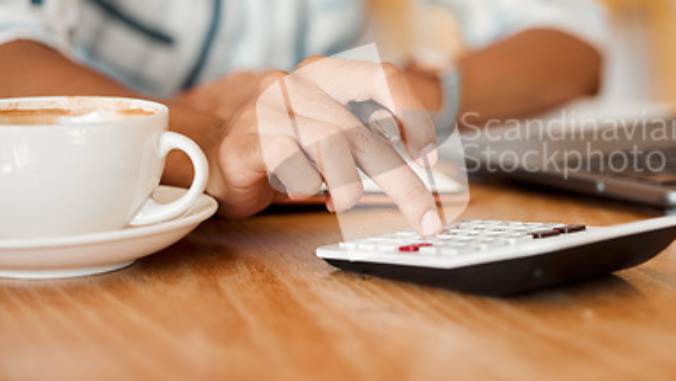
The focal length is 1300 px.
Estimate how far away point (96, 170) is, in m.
0.559
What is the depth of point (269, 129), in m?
0.614
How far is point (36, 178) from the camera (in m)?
0.551
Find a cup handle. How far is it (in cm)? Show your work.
Location: (189, 196)
Edges: (157, 223), (194, 143)
Size in pixels = √((194 - 157)² + (223 - 143)²) = 88 px
Real size ≈ 4.0 cm
Distance from the camera = focal length × real size / size in pixels = 1300 × 4.0 / 88 = 59.1 cm
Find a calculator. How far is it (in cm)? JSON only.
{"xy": [507, 251], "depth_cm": 51.7}
